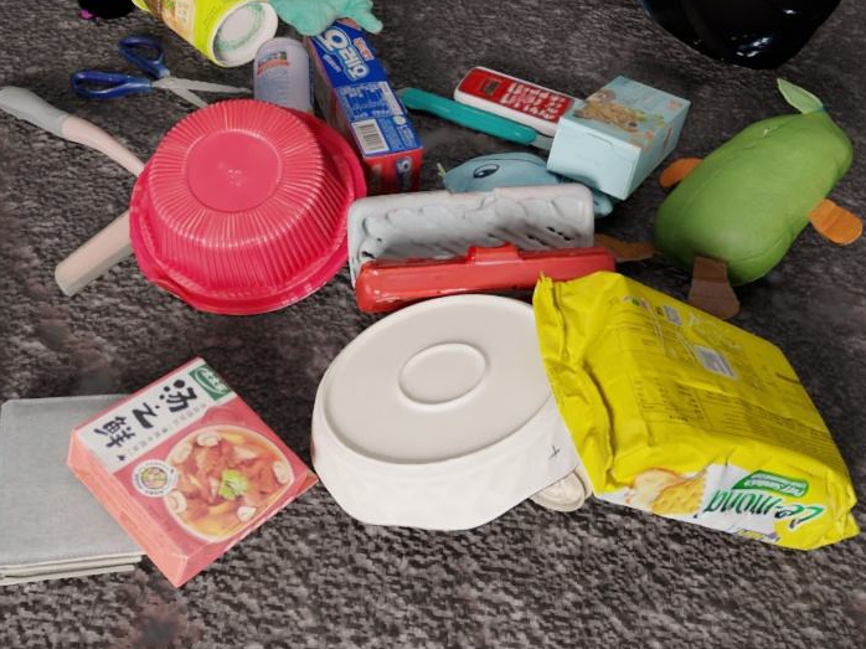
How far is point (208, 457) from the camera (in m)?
0.720
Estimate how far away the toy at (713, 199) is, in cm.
94.8
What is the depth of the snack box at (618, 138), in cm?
100.9
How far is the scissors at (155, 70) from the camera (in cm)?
106.5
